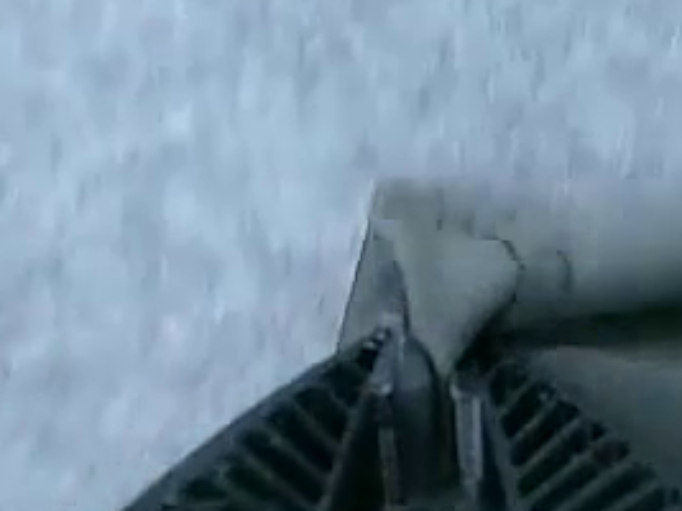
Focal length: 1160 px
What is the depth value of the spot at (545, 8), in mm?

220

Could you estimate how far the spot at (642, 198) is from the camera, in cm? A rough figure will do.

21

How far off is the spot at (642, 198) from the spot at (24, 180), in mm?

117

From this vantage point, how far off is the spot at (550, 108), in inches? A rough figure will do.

9

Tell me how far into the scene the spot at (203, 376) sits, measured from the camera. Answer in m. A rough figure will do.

0.22

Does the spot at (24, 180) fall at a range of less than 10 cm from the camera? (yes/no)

no

